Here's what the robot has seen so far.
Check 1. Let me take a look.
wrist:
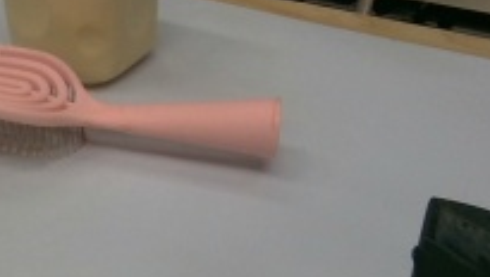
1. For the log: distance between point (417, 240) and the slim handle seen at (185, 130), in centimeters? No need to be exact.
Around 12cm
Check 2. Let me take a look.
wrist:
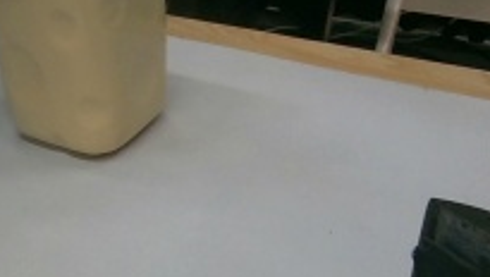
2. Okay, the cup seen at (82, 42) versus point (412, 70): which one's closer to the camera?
The cup seen at (82, 42)
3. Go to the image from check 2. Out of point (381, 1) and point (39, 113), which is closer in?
Point (39, 113)
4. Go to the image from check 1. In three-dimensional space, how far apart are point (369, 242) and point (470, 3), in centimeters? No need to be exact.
Around 161cm
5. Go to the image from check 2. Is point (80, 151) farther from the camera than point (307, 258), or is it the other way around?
Point (80, 151)
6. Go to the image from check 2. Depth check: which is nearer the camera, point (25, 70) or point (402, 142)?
Point (25, 70)
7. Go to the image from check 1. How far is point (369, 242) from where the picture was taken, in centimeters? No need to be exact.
Around 25cm
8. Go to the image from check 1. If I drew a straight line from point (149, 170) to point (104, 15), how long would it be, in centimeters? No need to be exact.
Around 10cm
